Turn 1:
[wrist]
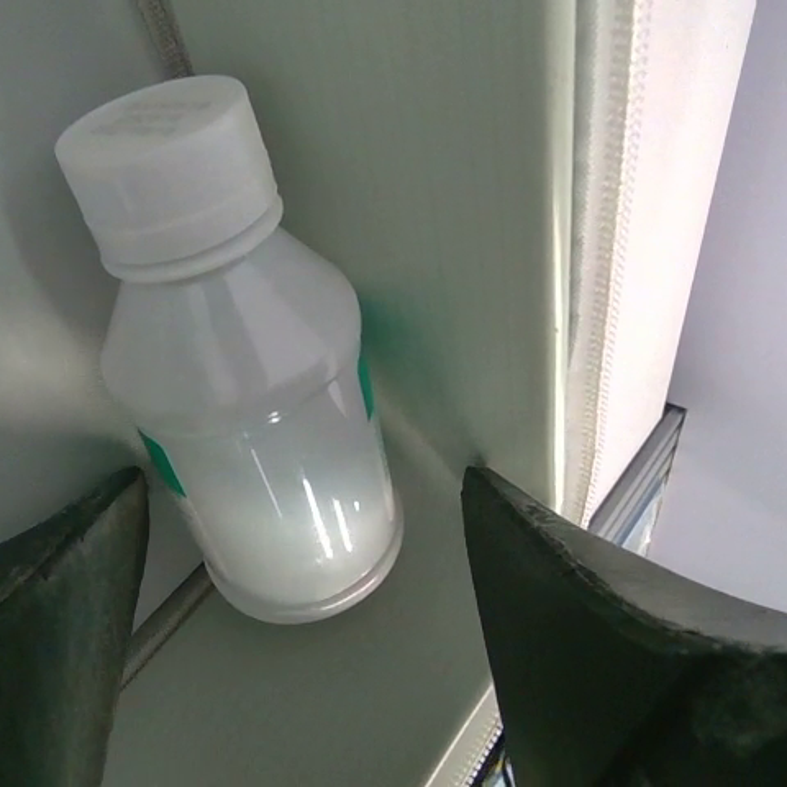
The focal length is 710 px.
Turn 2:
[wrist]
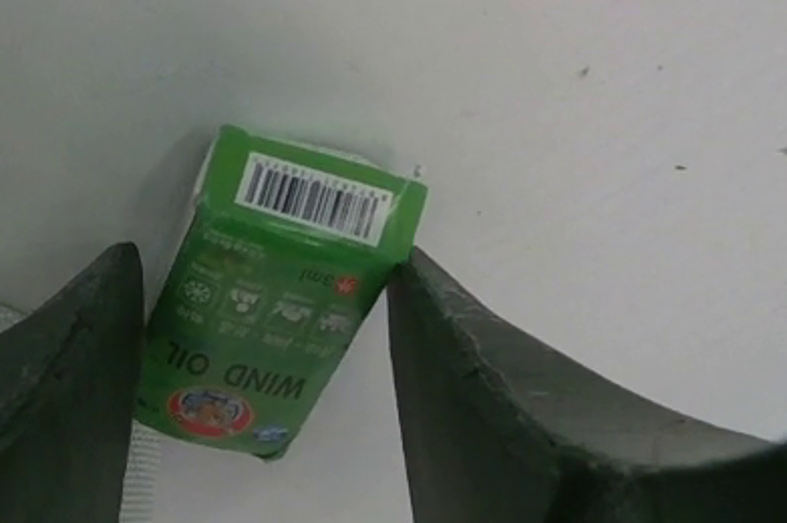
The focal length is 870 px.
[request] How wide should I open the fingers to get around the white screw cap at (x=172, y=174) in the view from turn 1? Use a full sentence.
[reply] From the image, the width of the white screw cap at (x=172, y=174) in the view from turn 1 is estimated at 0.026 m.
